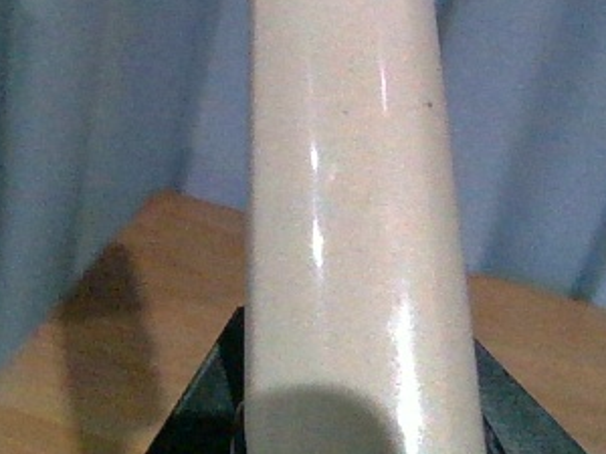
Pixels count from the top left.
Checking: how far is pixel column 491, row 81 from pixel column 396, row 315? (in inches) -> around 25.4 in
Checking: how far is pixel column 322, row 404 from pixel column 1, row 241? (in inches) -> around 30.2 in
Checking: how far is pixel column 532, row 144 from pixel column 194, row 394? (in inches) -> around 25.2 in
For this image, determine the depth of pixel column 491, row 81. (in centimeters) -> around 69.0 cm
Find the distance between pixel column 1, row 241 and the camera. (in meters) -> around 0.783 m
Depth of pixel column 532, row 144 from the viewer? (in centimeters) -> around 68.4 cm
